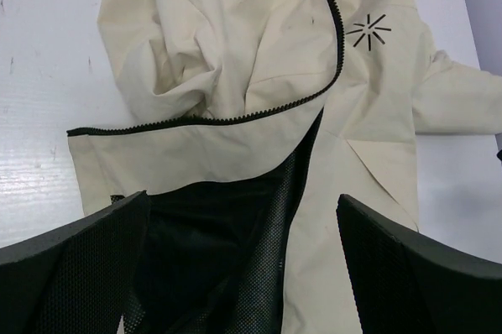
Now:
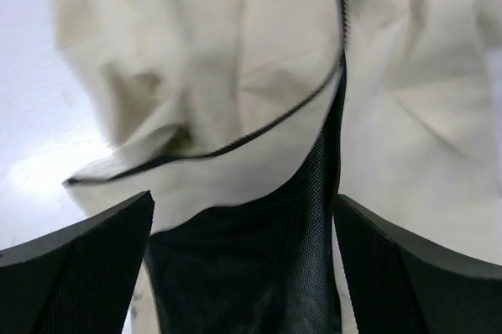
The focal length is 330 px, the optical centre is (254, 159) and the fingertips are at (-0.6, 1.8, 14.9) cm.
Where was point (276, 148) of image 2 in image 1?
[277, 131]
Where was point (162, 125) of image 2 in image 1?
[199, 88]
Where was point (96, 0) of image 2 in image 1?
out of view
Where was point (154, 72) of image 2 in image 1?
[195, 54]
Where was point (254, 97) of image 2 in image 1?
[259, 100]
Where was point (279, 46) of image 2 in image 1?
[287, 67]
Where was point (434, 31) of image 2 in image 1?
[385, 101]
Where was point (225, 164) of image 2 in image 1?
[234, 135]
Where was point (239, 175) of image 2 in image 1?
[241, 149]
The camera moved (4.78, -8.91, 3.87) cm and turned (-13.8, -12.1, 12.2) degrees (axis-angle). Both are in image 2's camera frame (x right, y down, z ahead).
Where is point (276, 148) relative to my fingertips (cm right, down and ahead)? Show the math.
In image 1: (277, 131)
Lens distortion: small
With the camera's turn undone = (277, 131) rotated by (13.8, 12.1, -12.2) degrees = (336, 33)
Disparity in y = 33 − 148 = -115 px
Pixels from centre = 33 − 159 = -126 px
Depth = (focal length × move down − pixels from centre × move ahead) ÷ disparity = (330 × (-8.91) − (-126) × 3.87) ÷ (-115) = (-2940.3 − (-487.62)) ÷ (-115) = -2452.68 ÷ (-115) = 21.3 cm
Right of the camera = (x − centre x) × depth ÷ focal length = (276 − 254) × 21.3 ÷ 330 = 1.4 cm
Down from the camera = (y − centre y) × depth ÷ focal length = (148 − 159) × 21.3 ÷ 330 = -0.7 cm
From the fingertips = (right, down, depth) − fingertips = (1.4, -0.7, 21.3) − (-0.6, 1.8, 14.9) = (2.0, -2.5, 6.4) cm
If I closed now, would that point be between the fingertips? no
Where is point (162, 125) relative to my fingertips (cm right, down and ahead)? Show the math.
In image 1: (199, 88)
Lens distortion: small
With the camera's turn undone = (199, 88) rotated by (13.8, 12.1, -12.2) degrees = (244, 8)
Disparity in y = 8 − 125 = -117 px
Pixels from centre = 8 − 159 = -151 px
Depth = (focal length × move down − pixels from centre × move ahead) ÷ disparity = (330 × (-8.91) − (-151) × 3.87) ÷ (-117) = (-2940.3 − (-584.37)) ÷ (-117) = -2355.93 ÷ (-117) = 20.1 cm
Right of the camera = (x − centre x) × depth ÷ focal length = (162 − 254) × 20.1 ÷ 330 = -5.6 cm
Down from the camera = (y − centre y) × depth ÷ focal length = (125 − 159) × 20.1 ÷ 330 = -2.1 cm
From the fingertips = (right, down, depth) − fingertips = (-5.6, -2.1, 20.1) − (-0.6, 1.8, 14.9) = (-5.0, -3.9, 5.2) cm
If I closed now, would that point be between the fingertips? no
